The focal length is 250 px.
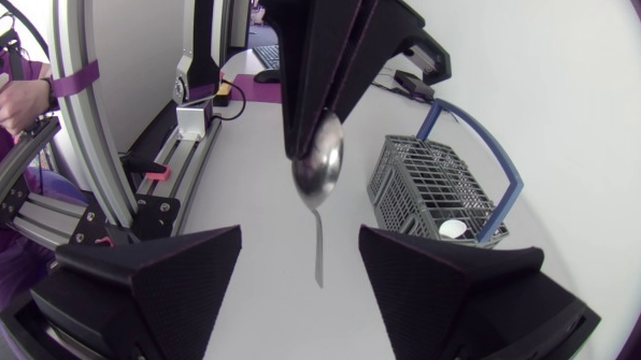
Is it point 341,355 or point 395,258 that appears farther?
point 341,355

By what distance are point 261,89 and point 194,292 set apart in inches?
29.76

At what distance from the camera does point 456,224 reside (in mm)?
233

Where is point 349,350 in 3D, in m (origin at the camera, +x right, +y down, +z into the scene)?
(0.038, 0.204, 0.239)

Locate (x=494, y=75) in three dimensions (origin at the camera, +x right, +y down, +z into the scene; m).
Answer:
(0.668, -0.379, 0.691)

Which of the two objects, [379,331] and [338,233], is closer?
[379,331]

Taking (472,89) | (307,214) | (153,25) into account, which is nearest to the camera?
(307,214)

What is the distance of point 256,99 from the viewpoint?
26.48 inches

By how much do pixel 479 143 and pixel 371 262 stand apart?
3.098ft

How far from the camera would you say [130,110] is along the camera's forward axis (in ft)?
4.387

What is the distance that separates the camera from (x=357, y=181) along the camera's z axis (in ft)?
1.582

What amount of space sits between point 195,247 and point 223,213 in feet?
1.011

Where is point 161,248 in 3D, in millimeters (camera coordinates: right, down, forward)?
(-47, 21, 60)

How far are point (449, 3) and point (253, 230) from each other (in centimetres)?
129.7

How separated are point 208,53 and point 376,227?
0.424 metres

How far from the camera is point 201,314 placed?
71 mm

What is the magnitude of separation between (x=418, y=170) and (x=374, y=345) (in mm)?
249

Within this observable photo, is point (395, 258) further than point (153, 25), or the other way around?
point (153, 25)

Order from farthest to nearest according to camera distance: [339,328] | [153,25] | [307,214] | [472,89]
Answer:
[153,25] > [472,89] > [307,214] > [339,328]

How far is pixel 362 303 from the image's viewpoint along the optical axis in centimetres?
29.2

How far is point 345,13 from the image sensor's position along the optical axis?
7.6 centimetres

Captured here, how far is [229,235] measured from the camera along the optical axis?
0.322 ft

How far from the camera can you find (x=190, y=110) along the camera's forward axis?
391 millimetres
